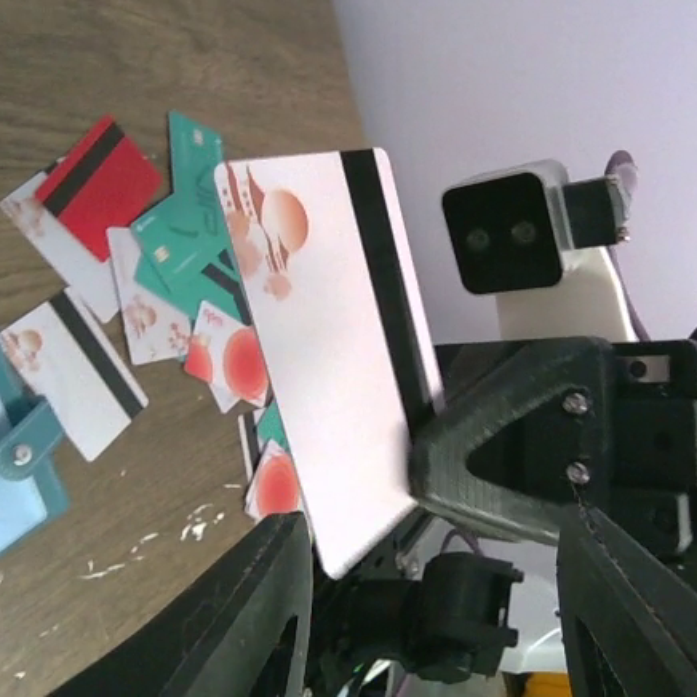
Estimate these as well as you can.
Input: Look at the red card located at (103, 184): is the white VIP card located at (314, 221) to its left or its right in the photo?
Output: Right.
Input: Does the gripper undershoot the red card located at (103, 184) with its fingertips when it advances 0.7 m in its pointing direction? Answer yes or no.
Output: No.
Input: up or down in the image to move the gripper toward the white VIP card located at (314, 221)?
Output: Up.
Input: To get to the white VIP card located at (314, 221), which way along the depth axis does the red card located at (103, 184) move, closer to the camera or farther from it?
Output: Closer.
